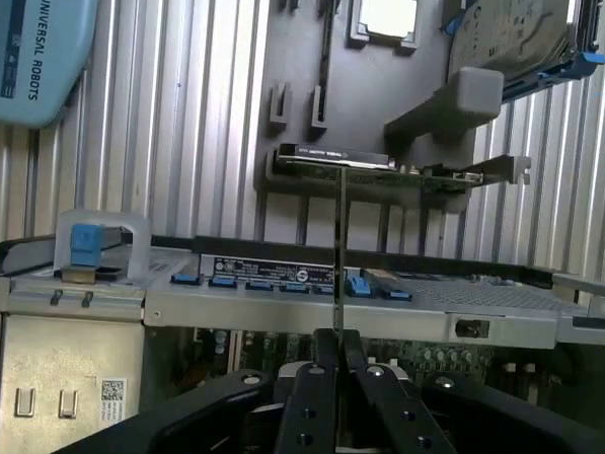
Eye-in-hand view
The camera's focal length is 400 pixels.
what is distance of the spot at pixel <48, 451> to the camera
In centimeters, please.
20 centimeters or so.
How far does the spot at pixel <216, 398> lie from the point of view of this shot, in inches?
Depth: 4 inches.
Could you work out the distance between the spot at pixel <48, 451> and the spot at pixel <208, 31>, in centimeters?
My estimate is 33 centimeters.
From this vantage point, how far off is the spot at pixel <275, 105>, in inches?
Approximately 14 inches.
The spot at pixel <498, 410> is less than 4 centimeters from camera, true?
no
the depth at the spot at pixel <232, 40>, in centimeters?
I'd estimate 36 centimeters.
